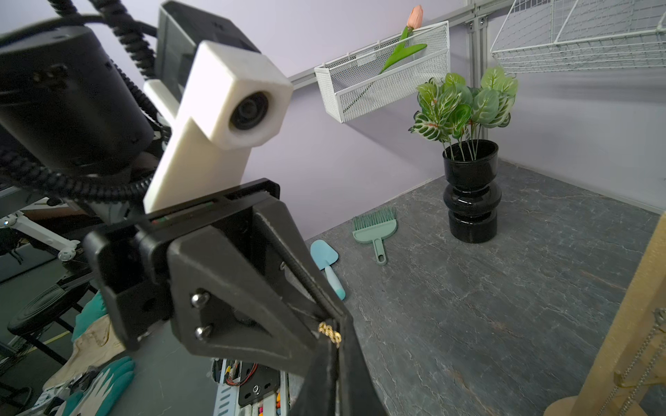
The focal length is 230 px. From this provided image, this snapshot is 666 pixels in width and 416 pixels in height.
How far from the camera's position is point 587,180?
0.519 m

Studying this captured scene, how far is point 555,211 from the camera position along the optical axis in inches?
19.13

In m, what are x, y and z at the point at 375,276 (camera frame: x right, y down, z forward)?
(0.088, 0.149, 0.501)

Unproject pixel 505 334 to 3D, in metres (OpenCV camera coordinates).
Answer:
(0.252, 0.182, 0.343)

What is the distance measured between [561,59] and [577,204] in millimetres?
280

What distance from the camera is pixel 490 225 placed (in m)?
0.465

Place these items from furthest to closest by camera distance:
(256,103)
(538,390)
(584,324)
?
(584,324) → (538,390) → (256,103)

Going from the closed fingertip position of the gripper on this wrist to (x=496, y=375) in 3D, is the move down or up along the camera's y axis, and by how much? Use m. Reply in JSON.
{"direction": "down", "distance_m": 0.165}

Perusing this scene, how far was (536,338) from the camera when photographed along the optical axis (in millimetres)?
327

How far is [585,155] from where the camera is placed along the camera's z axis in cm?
51.0

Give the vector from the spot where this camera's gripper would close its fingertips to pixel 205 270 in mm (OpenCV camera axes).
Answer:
(-56, -23, 5)

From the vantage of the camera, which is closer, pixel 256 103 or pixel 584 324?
pixel 256 103

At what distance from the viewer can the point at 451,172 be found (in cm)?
43.8

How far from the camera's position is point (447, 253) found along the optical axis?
0.491 metres

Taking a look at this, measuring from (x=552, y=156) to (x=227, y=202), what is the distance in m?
0.751

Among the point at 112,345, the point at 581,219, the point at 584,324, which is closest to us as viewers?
the point at 584,324

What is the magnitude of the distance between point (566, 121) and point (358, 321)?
61.2 centimetres

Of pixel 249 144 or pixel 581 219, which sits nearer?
pixel 249 144

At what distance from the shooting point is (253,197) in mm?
144

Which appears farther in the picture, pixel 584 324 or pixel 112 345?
pixel 112 345

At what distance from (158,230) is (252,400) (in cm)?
39.4

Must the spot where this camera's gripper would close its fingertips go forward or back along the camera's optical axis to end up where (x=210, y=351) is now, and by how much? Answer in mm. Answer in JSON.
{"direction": "forward", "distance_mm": 23}

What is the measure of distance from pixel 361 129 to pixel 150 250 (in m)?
0.603

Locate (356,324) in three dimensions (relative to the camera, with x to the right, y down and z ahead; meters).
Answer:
(0.040, 0.211, 0.431)

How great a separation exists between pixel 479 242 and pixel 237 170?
0.506 meters

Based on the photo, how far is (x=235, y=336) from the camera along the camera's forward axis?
0.387 ft

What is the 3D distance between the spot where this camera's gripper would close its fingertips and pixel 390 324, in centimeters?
36.1
